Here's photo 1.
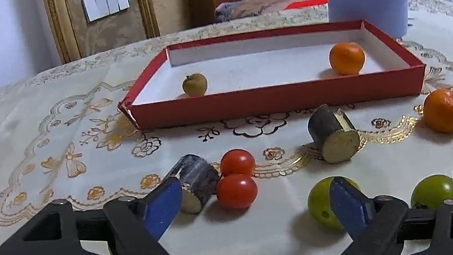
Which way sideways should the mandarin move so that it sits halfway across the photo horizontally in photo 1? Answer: Left
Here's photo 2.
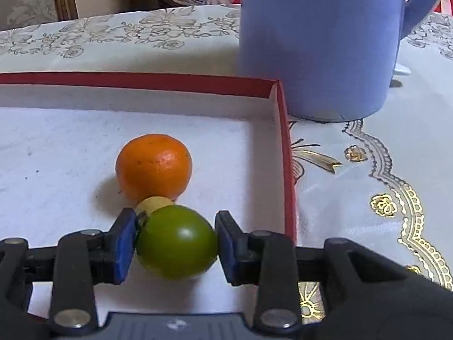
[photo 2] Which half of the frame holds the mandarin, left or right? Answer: Left
